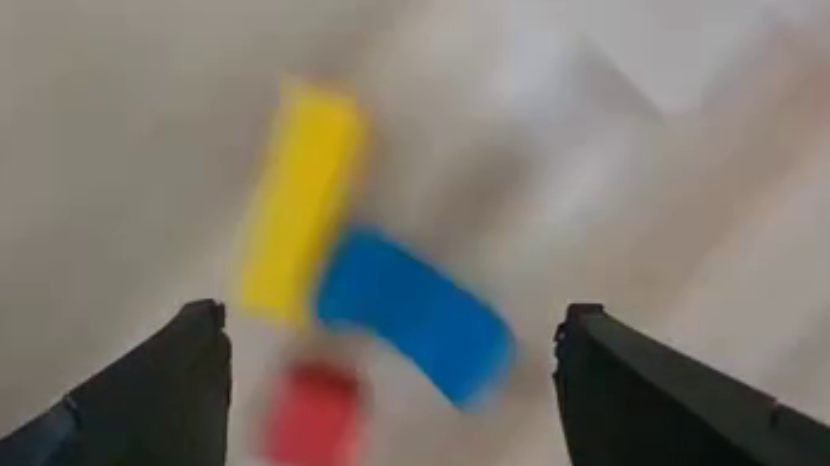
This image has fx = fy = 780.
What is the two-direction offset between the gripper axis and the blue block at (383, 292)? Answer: Right: 9 millimetres, down: 59 millimetres
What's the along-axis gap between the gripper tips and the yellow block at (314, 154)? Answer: Approximately 144 millimetres
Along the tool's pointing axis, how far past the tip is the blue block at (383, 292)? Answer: Approximately 132 millimetres
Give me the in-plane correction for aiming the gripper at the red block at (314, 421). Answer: Left: 14 millimetres, down: 95 millimetres
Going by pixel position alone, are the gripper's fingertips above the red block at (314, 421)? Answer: Yes
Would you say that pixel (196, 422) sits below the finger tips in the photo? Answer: Yes
